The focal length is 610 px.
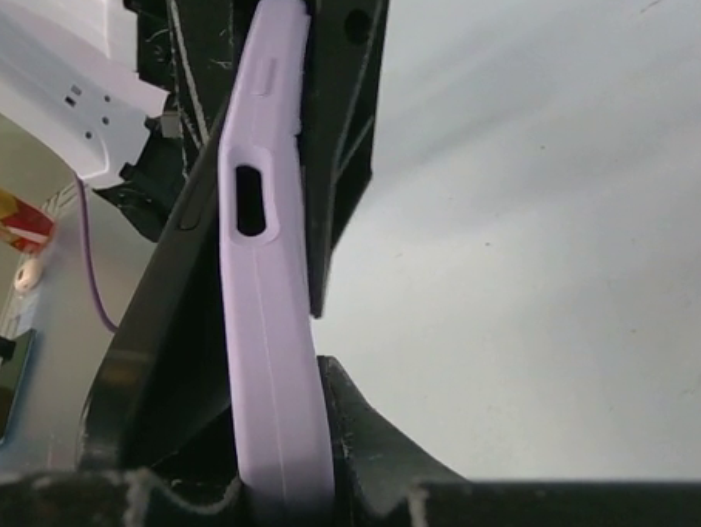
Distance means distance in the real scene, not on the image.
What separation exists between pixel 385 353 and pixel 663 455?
0.185 m

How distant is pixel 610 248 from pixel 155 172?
13.52 inches

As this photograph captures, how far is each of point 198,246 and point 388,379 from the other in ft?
1.040

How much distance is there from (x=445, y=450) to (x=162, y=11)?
0.945ft

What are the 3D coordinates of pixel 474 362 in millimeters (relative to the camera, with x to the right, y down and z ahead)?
(77, 62, 379)

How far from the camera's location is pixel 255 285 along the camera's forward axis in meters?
0.090

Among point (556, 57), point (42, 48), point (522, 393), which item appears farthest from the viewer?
point (556, 57)

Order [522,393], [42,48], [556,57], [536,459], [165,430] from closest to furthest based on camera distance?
1. [165,430]
2. [536,459]
3. [522,393]
4. [42,48]
5. [556,57]

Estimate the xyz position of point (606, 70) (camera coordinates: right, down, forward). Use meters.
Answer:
(0.174, -0.131, 0.431)

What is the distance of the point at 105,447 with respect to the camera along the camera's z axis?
0.290ft

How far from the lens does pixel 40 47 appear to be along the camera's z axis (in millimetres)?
423

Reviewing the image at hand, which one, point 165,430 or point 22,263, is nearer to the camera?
point 165,430

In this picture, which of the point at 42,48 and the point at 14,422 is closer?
the point at 42,48

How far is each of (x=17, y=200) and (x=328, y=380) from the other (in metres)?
0.946

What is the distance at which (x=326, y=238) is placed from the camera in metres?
0.168

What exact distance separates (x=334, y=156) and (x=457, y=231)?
0.285 metres

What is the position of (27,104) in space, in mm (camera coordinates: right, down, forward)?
(-231, -114, 420)

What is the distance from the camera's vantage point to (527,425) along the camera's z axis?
0.340 m

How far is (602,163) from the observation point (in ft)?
1.296

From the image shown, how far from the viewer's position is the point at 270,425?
79 mm

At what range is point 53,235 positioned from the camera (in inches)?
37.20

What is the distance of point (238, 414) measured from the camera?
0.261 ft

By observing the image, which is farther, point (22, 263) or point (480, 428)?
point (22, 263)
